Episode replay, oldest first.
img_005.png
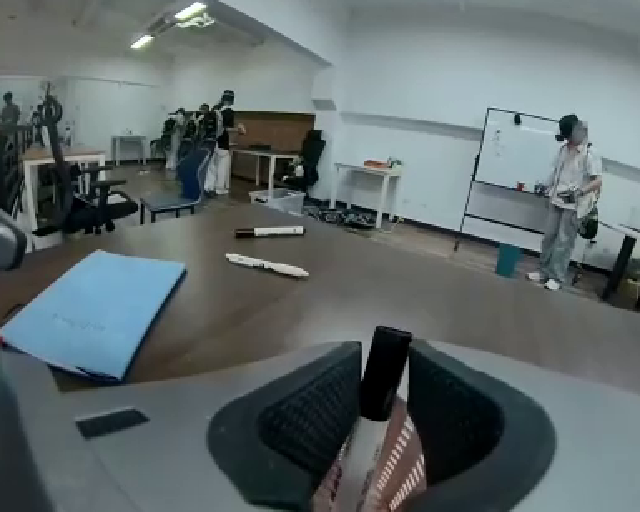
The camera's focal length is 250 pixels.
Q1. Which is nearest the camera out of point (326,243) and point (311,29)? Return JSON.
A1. {"result": "point (326,243)"}

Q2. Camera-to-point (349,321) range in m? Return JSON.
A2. {"result_m": 0.31}

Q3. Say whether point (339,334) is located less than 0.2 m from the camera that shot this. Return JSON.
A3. {"result": false}

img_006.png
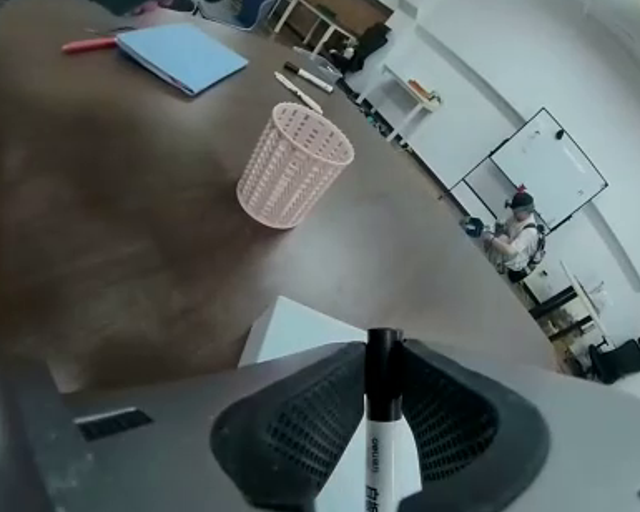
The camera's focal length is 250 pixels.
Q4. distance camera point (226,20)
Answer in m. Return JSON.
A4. {"result_m": 1.44}

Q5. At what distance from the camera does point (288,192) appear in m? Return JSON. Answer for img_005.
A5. {"result_m": 3.45}

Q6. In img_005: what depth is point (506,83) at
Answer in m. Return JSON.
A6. {"result_m": 1.96}

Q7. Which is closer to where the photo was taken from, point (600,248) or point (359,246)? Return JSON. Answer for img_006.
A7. {"result": "point (359,246)"}

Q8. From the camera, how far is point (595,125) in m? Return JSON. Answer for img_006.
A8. {"result_m": 1.48}

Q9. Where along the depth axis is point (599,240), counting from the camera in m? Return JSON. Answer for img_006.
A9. {"result_m": 1.85}

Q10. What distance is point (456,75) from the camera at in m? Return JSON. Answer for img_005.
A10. {"result_m": 2.28}

